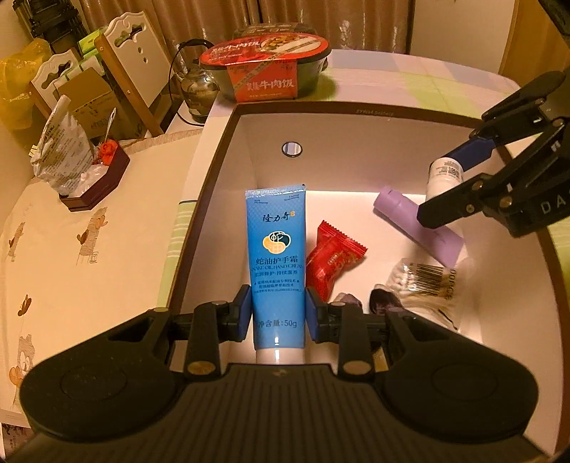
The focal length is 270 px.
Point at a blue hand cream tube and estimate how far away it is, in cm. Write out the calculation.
Location: (276, 249)
Edge pixels: (250, 274), (304, 274)
Span in pixels = 304 - 250 = 54 px
True span: about 3.0 cm
Distance from the camera = focal length * true span / span in pixels = 270 * 3.0 / 54 = 15.0 cm
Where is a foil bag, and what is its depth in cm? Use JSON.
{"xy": [61, 148], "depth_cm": 65.7}
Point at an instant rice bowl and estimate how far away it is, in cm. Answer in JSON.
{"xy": [265, 67], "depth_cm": 32.8}
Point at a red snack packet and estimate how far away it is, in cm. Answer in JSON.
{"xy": [333, 259], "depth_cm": 21.8}
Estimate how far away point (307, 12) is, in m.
1.049
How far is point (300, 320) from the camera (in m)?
0.136
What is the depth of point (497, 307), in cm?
16.9
